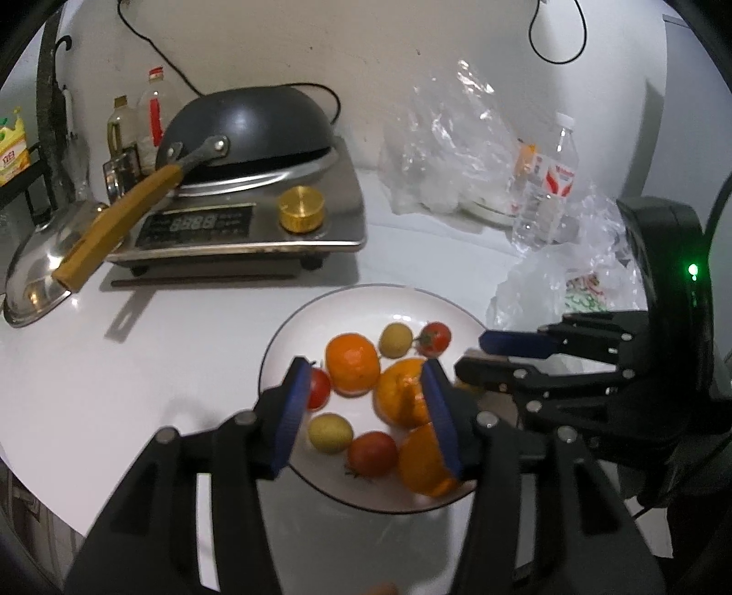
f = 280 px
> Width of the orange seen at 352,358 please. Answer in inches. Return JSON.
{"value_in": 1.3}
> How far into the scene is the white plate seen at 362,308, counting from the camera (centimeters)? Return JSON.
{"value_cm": 23.2}
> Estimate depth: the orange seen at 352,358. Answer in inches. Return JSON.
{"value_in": 6.6}
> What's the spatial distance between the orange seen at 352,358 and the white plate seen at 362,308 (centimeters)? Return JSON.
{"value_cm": 7.1}
